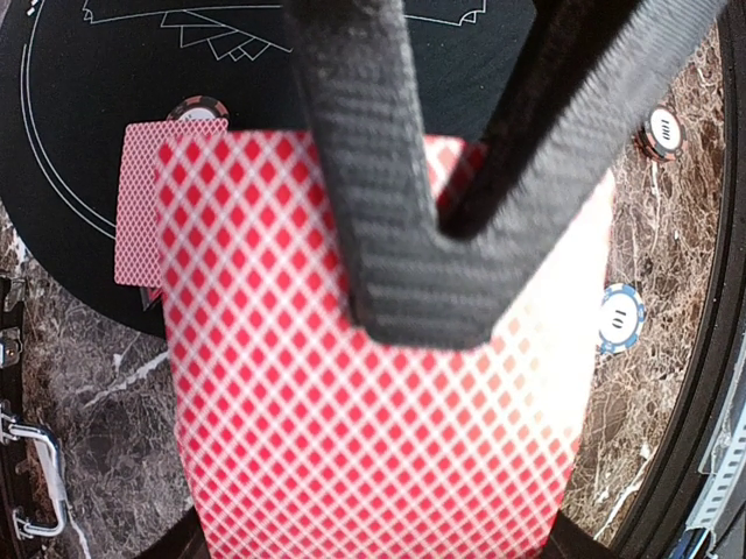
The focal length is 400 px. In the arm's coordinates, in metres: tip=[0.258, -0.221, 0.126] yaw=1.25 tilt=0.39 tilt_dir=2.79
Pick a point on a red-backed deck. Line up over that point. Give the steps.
Red-backed deck: at (350, 466)
Spot straight below the gripper: (368, 378)
Error right in the picture ≈ -0.003 m
Error up in the picture ≈ 0.028 m (as if seen from straight overhead; perspective puts the point's pixel below the landing spot)
Picture right, in the arm's axes = (cos(yaw), sin(yaw)) = (cos(1.25), sin(1.25)) = (0.315, 0.949)
Picture up, in the arm's axes = (-sin(yaw), cos(yaw)) = (-0.949, 0.315)
Move = error right · picture right + error up · picture up = -0.003 · (0.315, 0.949) + 0.028 · (-0.949, 0.315) = (-0.028, 0.006) m
New position = tip + move = (0.258, -0.221) + (-0.028, 0.006) = (0.230, -0.215) m
Distance to move = √((-0.028)² + 0.006²) = 0.029 m
Already lined up (within 0.02 m)? 0.029 ≥ 0.02, so no
